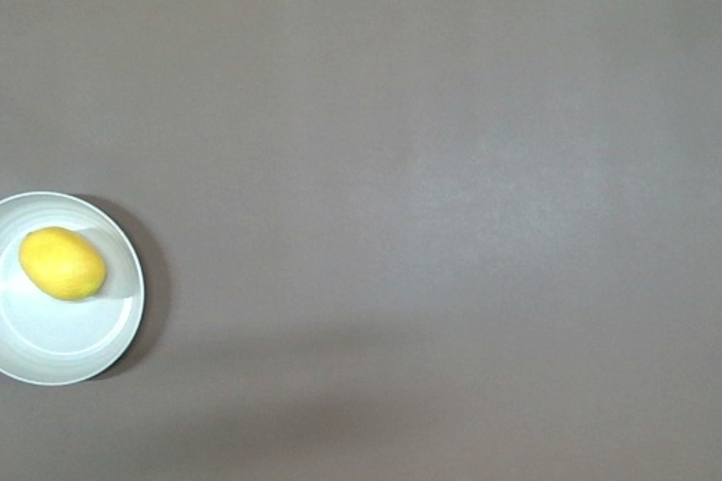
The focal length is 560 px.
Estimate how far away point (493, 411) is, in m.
0.599
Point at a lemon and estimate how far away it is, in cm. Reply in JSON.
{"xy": [59, 261], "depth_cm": 52.7}
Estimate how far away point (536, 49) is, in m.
0.568
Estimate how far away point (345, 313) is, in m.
0.591
